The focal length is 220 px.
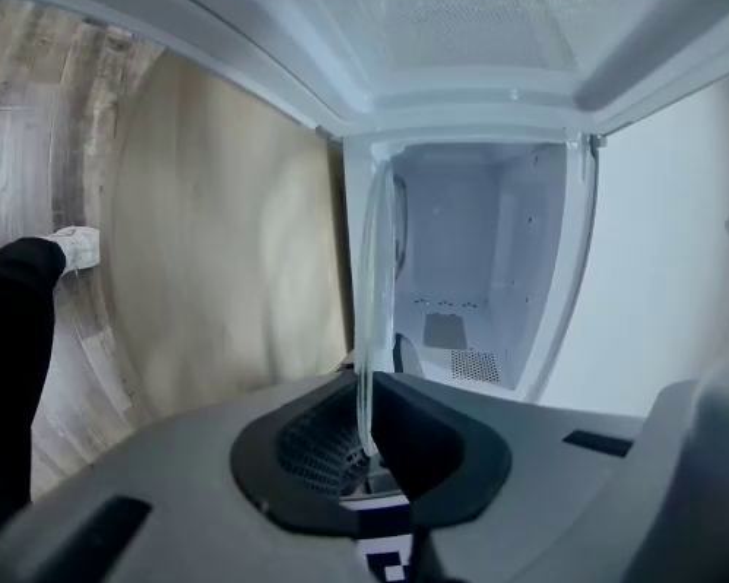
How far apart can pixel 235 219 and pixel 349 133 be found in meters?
0.12

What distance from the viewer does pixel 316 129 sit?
0.469 ft

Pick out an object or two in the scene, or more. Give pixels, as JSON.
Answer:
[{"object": "clear glass turntable plate", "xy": [370, 319]}]

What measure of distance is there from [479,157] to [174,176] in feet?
1.30

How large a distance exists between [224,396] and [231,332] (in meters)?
0.04

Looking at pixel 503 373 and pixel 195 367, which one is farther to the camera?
pixel 503 373

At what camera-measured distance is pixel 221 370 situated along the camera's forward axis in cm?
11.2

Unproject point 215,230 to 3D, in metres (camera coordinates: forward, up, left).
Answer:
(0.097, 0.030, 0.077)

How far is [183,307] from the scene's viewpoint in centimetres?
8.7

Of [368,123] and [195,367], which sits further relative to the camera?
[368,123]

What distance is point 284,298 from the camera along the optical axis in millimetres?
161

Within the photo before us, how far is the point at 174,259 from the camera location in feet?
0.26

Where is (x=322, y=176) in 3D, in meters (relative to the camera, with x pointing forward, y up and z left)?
(0.181, 0.105, 0.039)

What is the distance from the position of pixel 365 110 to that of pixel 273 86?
6.3 centimetres

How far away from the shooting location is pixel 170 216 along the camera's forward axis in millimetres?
73

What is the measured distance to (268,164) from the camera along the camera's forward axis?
0.12m

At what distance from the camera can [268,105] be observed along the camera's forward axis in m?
0.10

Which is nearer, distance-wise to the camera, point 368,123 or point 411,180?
point 368,123
